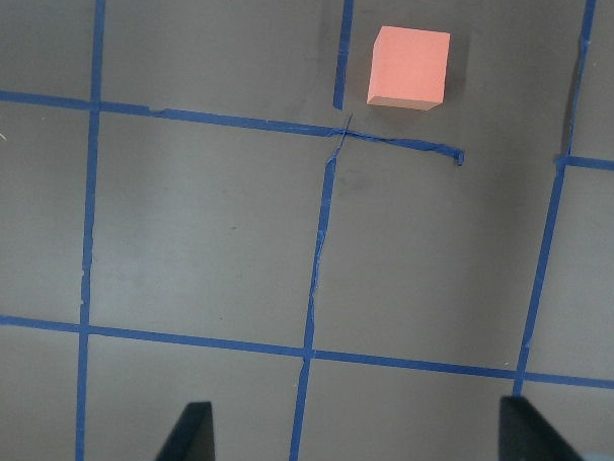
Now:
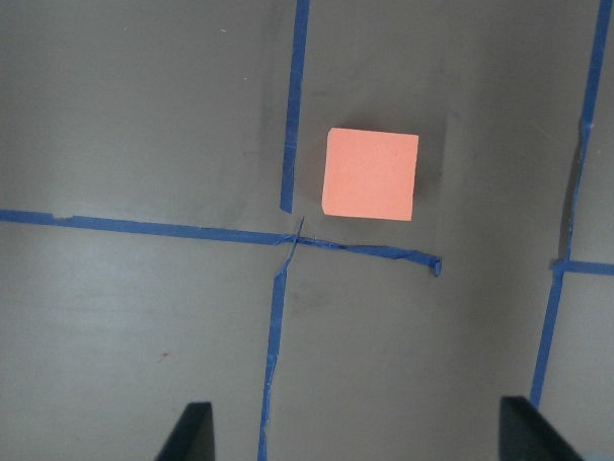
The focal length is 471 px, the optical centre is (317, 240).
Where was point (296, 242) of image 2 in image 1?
[345, 134]
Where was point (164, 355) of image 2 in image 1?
[233, 228]
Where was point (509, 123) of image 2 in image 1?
[521, 38]
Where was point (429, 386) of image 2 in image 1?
[451, 262]
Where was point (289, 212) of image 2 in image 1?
[340, 109]
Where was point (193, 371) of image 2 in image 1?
[256, 243]
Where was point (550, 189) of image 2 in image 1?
[554, 95]
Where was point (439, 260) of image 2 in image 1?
[462, 152]
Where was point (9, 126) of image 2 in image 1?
[118, 33]
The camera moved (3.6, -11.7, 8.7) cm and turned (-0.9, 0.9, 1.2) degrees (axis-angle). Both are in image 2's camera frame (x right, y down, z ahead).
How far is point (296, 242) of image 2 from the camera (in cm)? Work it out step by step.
Same point in image 1: (345, 134)
Lens distortion: small
With the camera's turn undone = (345, 134) rotated by (0.9, -0.9, -1.2) degrees = (335, 126)
Shift in y = 126 - 242 = -116 px
Pixels from centre = 126 - 240 = -114 px
Depth = (focal length · move down - pixels from centre · move ahead) / shift = (471 · (-11.7) - (-114) · 8.7) / (-116) = (-5510.7 - (-991.8)) / (-116) = -4518.9 / (-116) = 39.0 cm
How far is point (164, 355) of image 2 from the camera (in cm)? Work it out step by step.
Same point in image 1: (233, 228)
Lens distortion: small
With the camera's turn undone = (233, 228) rotated by (0.9, -0.9, -1.2) degrees = (225, 222)
Shift in y = 222 - 355 = -133 px
Pixels from centre = 222 - 240 = -18 px
Depth = (focal length · move down - pixels from centre · move ahead) / shift = (471 · (-11.7) - (-18) · 8.7) / (-133) = (-5510.7 - (-156.6)) / (-133) = -5354.1 / (-133) = 40.3 cm
